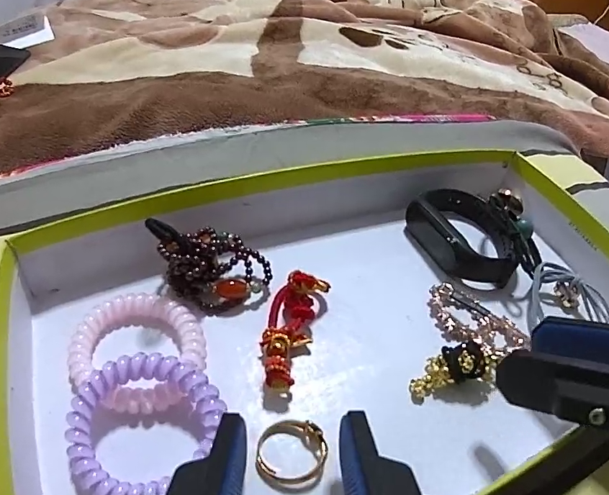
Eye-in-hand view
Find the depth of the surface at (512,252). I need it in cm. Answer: about 19.5 centimeters
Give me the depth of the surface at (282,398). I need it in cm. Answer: about 14.6 centimeters
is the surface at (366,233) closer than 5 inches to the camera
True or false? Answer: false
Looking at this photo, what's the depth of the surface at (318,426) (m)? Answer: about 0.138 meters
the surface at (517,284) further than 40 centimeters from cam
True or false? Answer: false
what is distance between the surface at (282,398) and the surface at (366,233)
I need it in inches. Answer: about 4.0 inches
